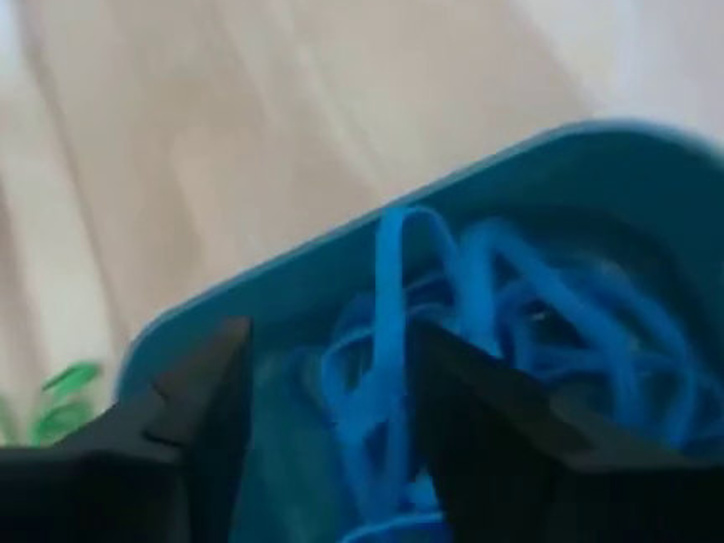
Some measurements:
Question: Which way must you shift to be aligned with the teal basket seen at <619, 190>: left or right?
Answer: right

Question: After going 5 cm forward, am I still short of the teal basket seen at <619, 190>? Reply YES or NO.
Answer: NO

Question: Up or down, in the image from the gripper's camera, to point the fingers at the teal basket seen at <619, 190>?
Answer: up

